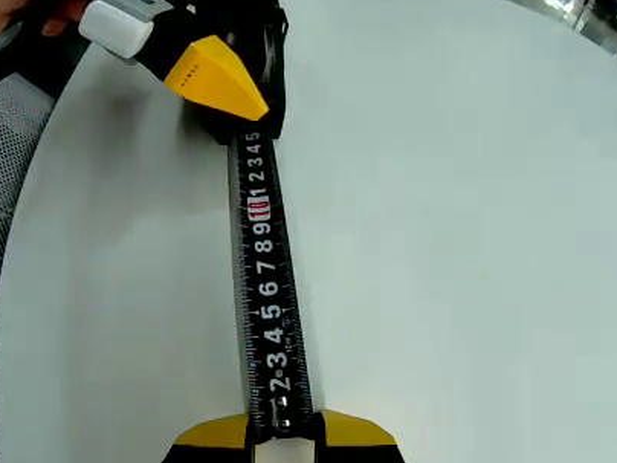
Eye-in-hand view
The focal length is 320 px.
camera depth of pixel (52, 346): 12 centimeters
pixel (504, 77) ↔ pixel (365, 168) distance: 19 centimeters
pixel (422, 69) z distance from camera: 22 centimeters
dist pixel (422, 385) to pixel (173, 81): 18 centimeters
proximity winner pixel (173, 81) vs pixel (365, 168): Pixel (173, 81)
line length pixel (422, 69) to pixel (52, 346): 30 centimeters
